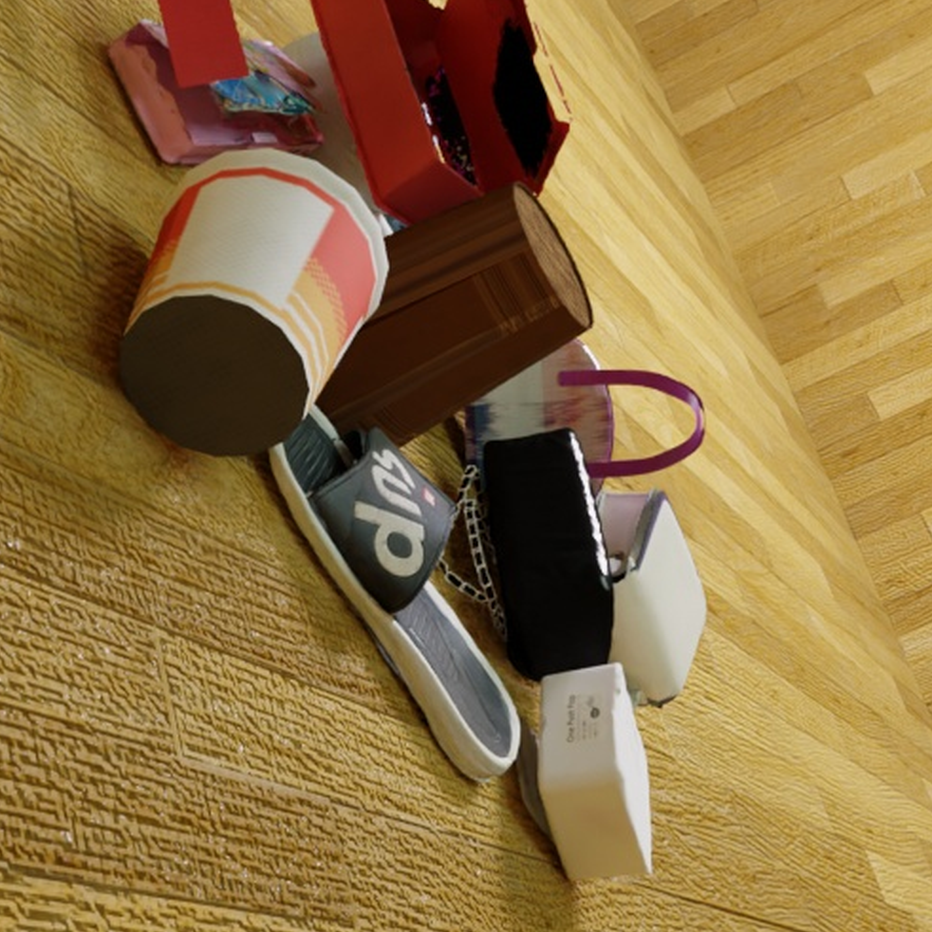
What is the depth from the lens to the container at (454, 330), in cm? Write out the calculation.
Edges: (318, 407), (569, 248)
Physical span across the view ~ 18.2 cm
Span in pixels = sqrt((569 - 318)**2 + (407 - 248)**2) = 297 px
Focal length ~ 1740 px
Depth = focal length * physical span / span in pixels = 1740 * 18.2 / 297 = 106.6 cm
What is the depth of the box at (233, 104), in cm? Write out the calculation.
Edges: (121, 86), (315, 88)
Physical span across the view ~ 12.4 cm
Span in pixels = sqrt((315 - 121)**2 + (88 - 86)**2) = 194 px
Depth = focal length * physical span / span in pixels = 1740 * 12.4 / 194 = 111.2 cm
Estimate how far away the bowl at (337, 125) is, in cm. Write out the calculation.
Edges: (303, 35), (395, 229)
Physical span across the view ~ 15.9 cm
Span in pixels = sqrt((395 - 303)**2 + (229 - 35)**2) = 215 px
Depth = focal length * physical span / span in pixels = 1740 * 15.9 / 215 = 128.7 cm
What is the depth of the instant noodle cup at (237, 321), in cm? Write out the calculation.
Edges: (318, 161), (177, 445)
Physical span across the view ~ 16.0 cm
Span in pixels = sqrt((318 - 177)**2 + (445 - 161)**2) = 317 px
Depth = focal length * physical span / span in pixels = 1740 * 16.0 / 317 = 87.8 cm
